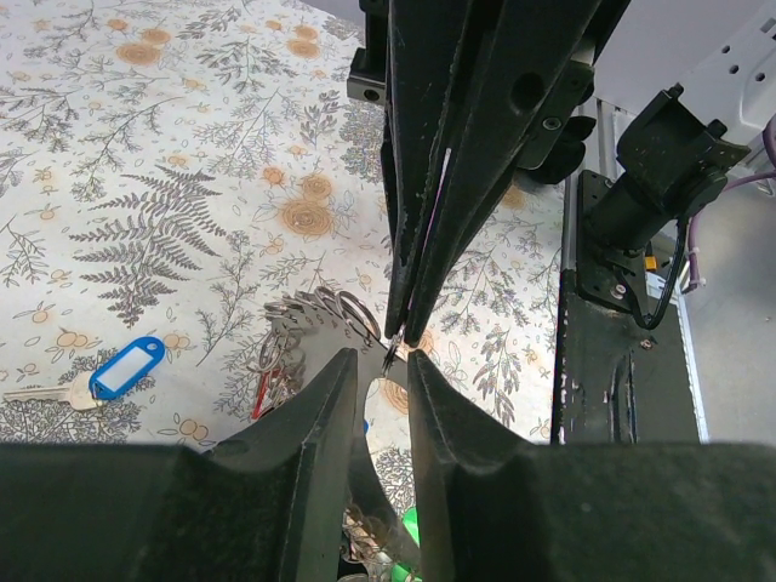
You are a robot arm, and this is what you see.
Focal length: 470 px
* **fingers to the blue tag near <138, 358> forward along the gripper's axis (m):** 0.077
* **the blue tag near <138, 358> horizontal offset from tool tip (m; use signs: + is right):** -0.154
